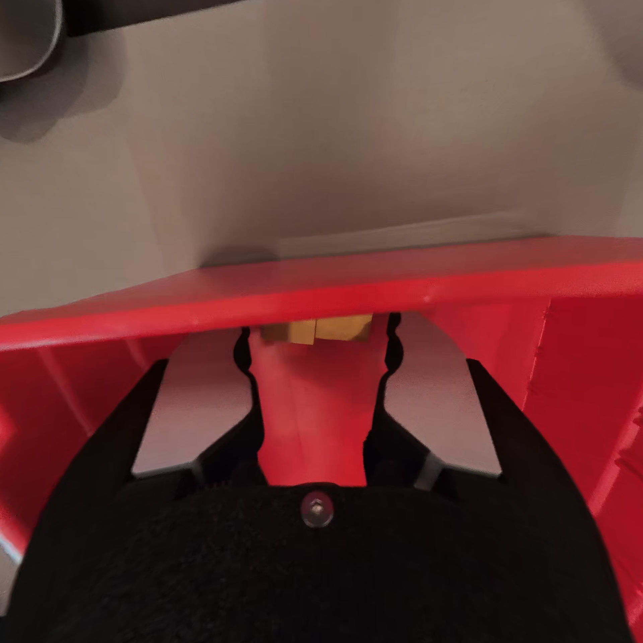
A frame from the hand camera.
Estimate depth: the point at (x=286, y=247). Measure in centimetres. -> 13.9 centimeters
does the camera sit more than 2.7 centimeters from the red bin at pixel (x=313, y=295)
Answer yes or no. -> Yes
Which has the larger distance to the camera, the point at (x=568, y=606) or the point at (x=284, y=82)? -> The point at (x=284, y=82)
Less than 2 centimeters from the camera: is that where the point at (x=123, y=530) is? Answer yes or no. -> No
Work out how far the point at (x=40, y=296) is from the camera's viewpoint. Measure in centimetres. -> 15.5 centimeters
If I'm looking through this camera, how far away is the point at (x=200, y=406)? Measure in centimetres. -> 7.3 centimeters
